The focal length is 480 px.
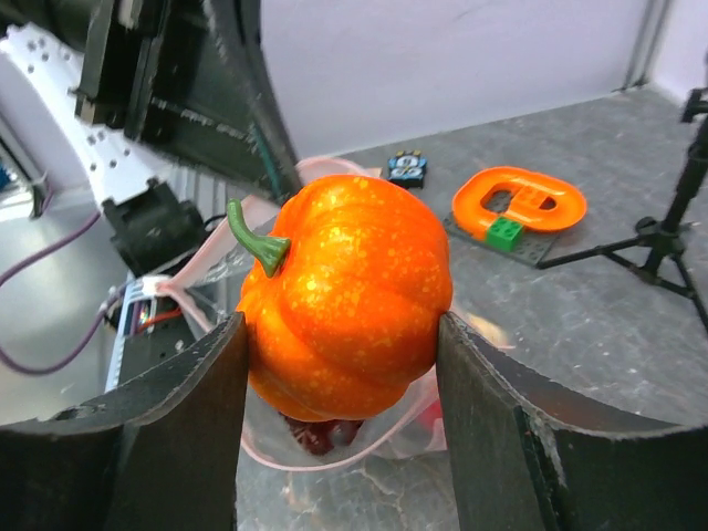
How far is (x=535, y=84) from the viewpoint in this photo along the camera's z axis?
0.812 metres

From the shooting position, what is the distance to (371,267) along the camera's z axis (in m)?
0.130

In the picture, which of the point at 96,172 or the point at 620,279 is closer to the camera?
the point at 96,172

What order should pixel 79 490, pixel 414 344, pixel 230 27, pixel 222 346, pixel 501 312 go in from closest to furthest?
pixel 79 490
pixel 222 346
pixel 414 344
pixel 230 27
pixel 501 312

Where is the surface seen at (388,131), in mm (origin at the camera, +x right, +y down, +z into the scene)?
(60, -230, 820)

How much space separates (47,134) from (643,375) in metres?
0.822

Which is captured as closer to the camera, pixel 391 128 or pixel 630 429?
pixel 630 429

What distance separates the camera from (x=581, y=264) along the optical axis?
1.741ft

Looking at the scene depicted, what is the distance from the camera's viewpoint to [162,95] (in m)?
0.214

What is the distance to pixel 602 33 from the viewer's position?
0.771 meters

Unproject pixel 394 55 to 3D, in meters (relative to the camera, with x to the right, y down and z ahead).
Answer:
(0.062, -0.322, 0.733)

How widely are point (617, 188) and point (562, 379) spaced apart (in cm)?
30.4

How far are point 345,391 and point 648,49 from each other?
90.4 centimetres

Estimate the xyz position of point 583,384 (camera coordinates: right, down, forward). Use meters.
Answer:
(0.208, 0.108, 0.433)

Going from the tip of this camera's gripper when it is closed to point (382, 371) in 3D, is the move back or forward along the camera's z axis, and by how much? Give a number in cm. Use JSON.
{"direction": "back", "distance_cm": 1.9}

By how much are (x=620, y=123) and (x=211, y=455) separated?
790 millimetres

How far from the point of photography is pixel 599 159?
0.657 meters

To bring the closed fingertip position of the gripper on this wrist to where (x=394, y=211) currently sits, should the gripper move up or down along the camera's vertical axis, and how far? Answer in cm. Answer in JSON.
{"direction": "up", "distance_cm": 3.3}

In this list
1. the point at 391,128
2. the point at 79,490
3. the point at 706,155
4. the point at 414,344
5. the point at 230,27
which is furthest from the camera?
the point at 391,128

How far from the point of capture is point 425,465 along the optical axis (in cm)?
40.0

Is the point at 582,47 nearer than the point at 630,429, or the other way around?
the point at 630,429

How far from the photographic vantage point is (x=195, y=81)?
0.710 feet

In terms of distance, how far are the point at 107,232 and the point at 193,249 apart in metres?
0.269

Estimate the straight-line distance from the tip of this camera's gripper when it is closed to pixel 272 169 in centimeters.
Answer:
10.2

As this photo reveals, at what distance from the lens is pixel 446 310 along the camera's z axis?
14.3 centimetres

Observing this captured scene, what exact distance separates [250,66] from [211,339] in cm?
14.6

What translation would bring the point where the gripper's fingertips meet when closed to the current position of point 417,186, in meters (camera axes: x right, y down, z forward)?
(0.091, -0.126, 0.512)
